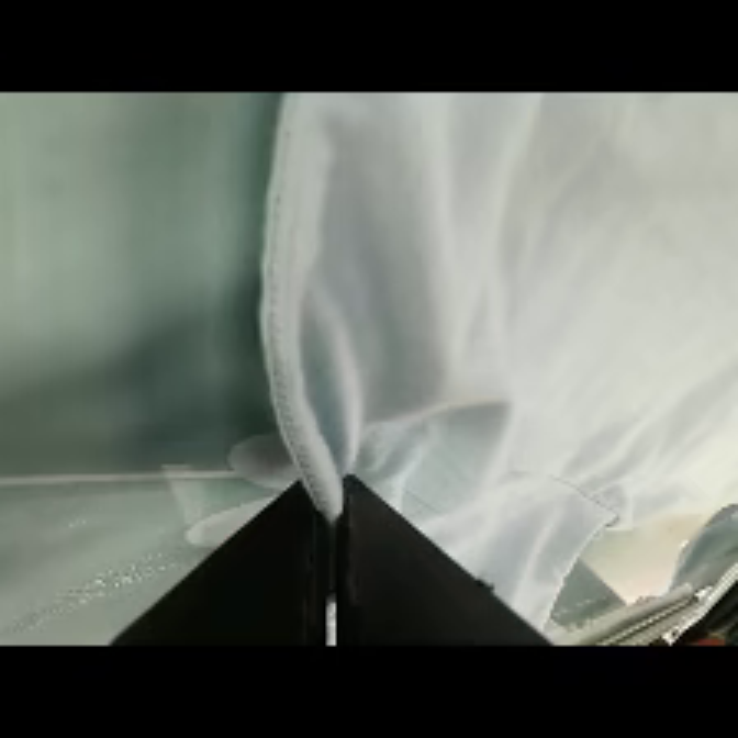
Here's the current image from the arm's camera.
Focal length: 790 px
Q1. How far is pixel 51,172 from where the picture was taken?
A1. About 9.8 cm.

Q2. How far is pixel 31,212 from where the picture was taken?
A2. About 10.0 cm.

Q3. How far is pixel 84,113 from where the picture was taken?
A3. About 9.6 cm.

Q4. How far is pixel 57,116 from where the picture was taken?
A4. About 9.5 cm.

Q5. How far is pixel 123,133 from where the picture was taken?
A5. About 10.0 cm.

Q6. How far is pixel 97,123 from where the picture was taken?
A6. About 9.7 cm.

